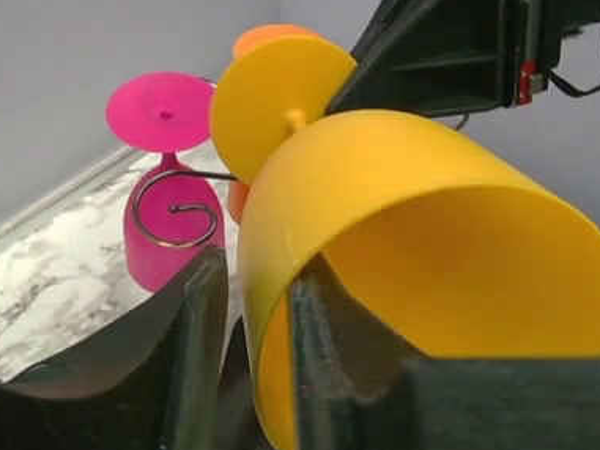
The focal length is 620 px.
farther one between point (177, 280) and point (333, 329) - point (177, 280)
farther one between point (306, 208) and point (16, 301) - point (16, 301)
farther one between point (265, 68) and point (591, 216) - point (591, 216)
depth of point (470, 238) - 18.7 centimeters
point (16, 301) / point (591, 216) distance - 77.0 centimeters
